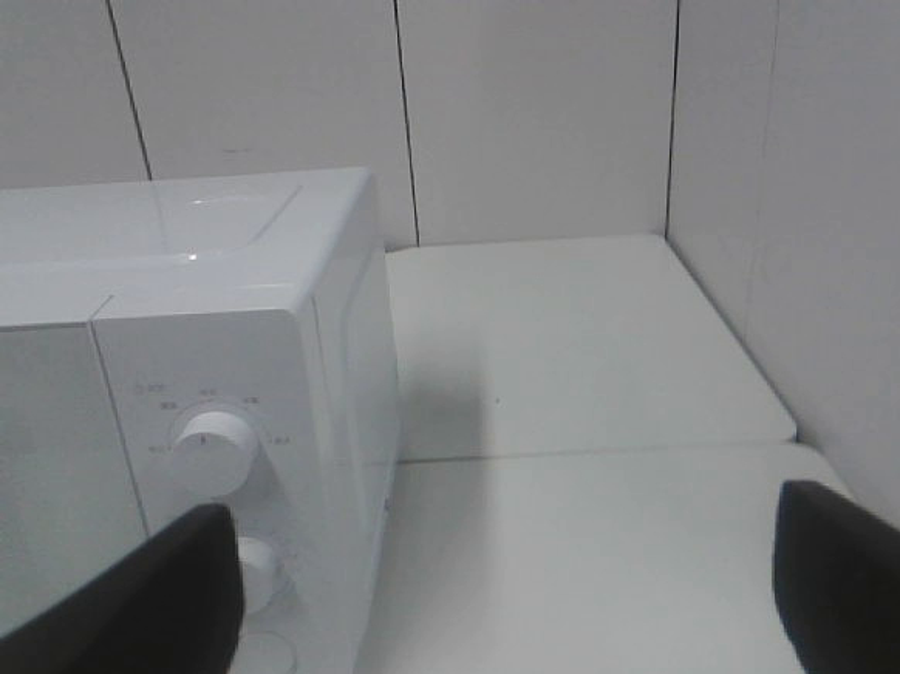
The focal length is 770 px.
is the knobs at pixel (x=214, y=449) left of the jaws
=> yes
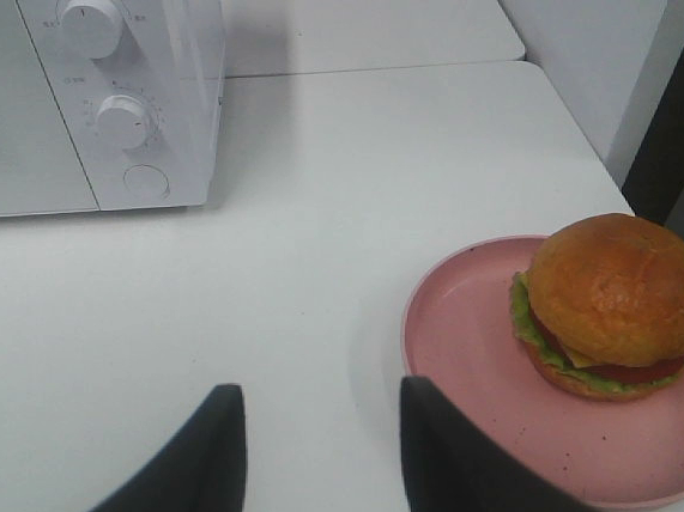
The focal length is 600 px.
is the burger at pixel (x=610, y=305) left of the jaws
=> no
